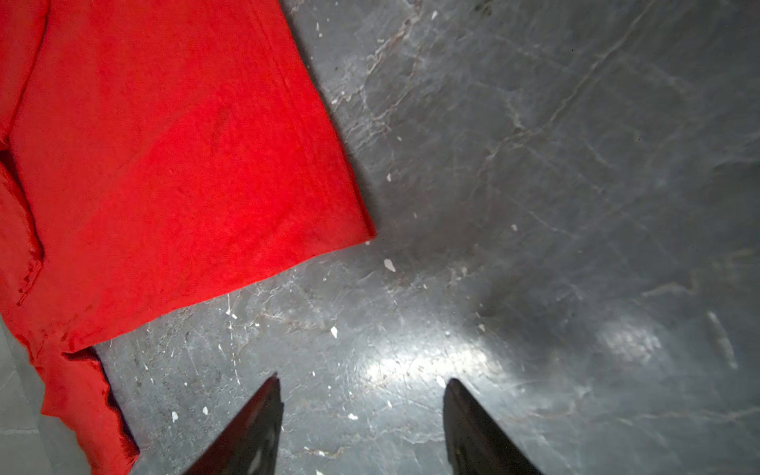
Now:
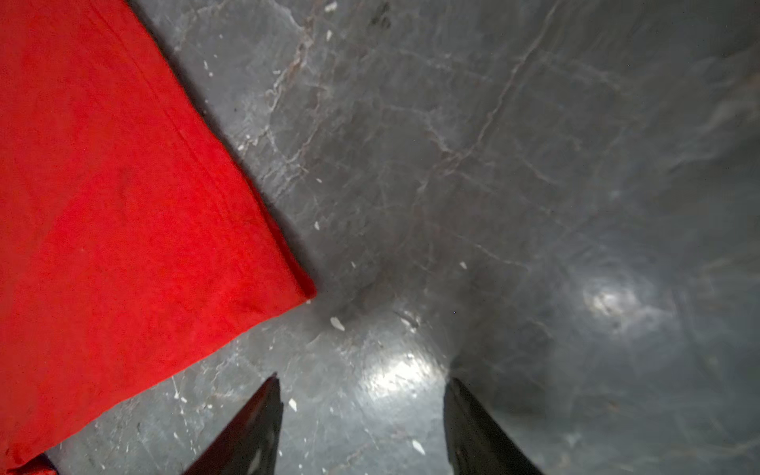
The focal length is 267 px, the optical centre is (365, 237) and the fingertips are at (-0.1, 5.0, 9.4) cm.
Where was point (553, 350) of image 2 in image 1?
[581, 310]
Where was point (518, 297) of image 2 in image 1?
[558, 261]
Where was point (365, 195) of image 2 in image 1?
[438, 156]
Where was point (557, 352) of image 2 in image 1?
[584, 313]
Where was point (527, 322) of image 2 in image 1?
[562, 284]
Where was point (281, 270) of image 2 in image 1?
[352, 209]
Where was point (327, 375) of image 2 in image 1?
[371, 309]
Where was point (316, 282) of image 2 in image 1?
[378, 226]
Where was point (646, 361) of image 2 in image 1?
[664, 330]
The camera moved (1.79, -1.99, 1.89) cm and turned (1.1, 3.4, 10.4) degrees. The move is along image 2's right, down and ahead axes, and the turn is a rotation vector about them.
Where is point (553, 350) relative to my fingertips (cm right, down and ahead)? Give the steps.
Same point in image 1: (581, 310)
Lens distortion: small
Without the rotation = (581, 310) rotated by (-1.1, -3.4, -10.4) degrees = (566, 275)
Parallax in y = 275 - 350 = -75 px
Pixels from centre = 275 - 237 = 38 px
Depth = (focal length · move down - pixels from centre · move ahead) / parallax = (267 · (-1.99) - 38 · 1.89) / (-75) = (-531.33 - 71.82) / (-75) = -603.15 / (-75) = 8.0 cm
Right of the camera ≈ 5.7 cm
Down from the camera ≈ 3.2 cm
Offset = (right, down, depth) - fingertips = (5.7, 3.2, 8.0) - (-0.1, 5.0, 9.4) = (5.8, -1.8, -1.4) cm
Between the fingers? no
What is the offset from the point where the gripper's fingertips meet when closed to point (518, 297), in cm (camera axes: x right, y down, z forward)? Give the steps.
Same point in image 1: (558, 261)
Lens distortion: small
Without the rotation = (558, 261) rotated by (-1.1, -3.4, -10.4) degrees = (537, 233)
Parallax in y = 233 - 297 = -64 px
Pixels from centre = 233 - 237 = -4 px
Depth = (focal length · move down - pixels from centre · move ahead) / parallax = (267 · (-1.99) - (-4) · 1.89) / (-64) = (-531.33 - (-7.56)) / (-64) = -523.77 / (-64) = 8.2 cm
Right of the camera = (x - centre x) · depth / focal length = (518 - 365) · 8.2 / 267 = 4.7 cm
Down from the camera = (y - centre y) · depth / focal length = (297 - 237) · 8.2 / 267 = 1.8 cm
Offset = (right, down, depth) - fingertips = (4.7, 1.8, 8.2) - (-0.1, 5.0, 9.4) = (4.8, -3.2, -1.2) cm
Between the fingers? no
